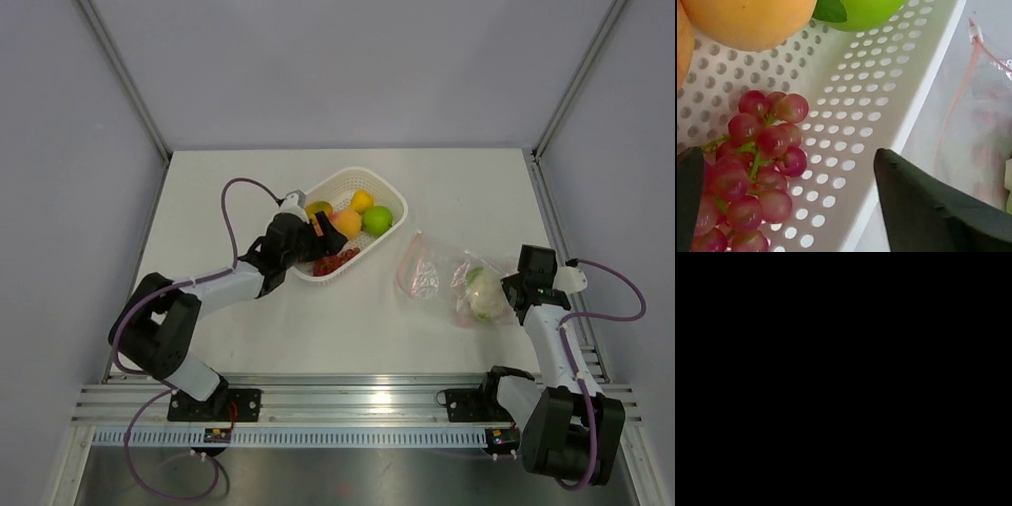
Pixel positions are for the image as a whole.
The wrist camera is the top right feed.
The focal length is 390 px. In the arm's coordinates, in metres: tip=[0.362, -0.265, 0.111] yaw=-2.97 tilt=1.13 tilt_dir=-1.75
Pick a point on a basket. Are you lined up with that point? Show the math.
Basket: at (915, 67)
Going straight down, the gripper lands at: (727, 161)
Error right in the picture ≈ 0.104 m
Error up in the picture ≈ 0.058 m
Picture right, in the arm's axes = (cos(yaw), sin(yaw)) = (cos(-2.97), sin(-2.97)) = (-0.985, -0.171)
Picture up, in the arm's axes = (-sin(yaw), cos(yaw)) = (0.171, -0.985)
Move = error right × picture right + error up × picture up = 0.104 × (-0.985, -0.171) + 0.058 × (0.171, -0.985) = (-0.093, -0.075) m
New position = tip + move = (0.362, -0.265) + (-0.093, -0.075) = (0.269, -0.340) m
Distance to move = √((-0.093)² + (-0.075)²) = 0.119 m
Lined up (within 0.02 m)? 0.119 ≥ 0.02, so no
